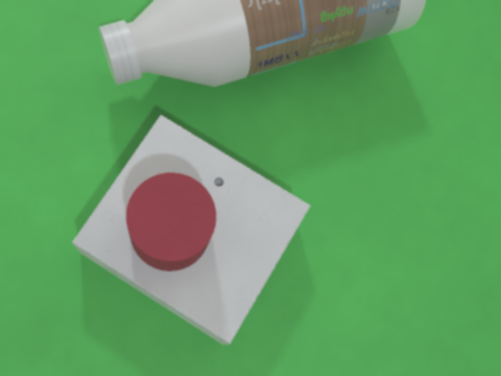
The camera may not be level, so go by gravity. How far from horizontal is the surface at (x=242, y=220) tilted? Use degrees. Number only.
0
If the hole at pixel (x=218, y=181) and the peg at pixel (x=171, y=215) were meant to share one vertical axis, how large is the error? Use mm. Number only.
34
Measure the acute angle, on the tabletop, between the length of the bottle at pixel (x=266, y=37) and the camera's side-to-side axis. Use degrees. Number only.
21
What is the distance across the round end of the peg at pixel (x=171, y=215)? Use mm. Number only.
38
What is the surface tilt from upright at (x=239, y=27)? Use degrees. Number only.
55
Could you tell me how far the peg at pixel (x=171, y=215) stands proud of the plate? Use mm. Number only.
33
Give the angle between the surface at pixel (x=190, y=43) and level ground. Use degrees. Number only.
47
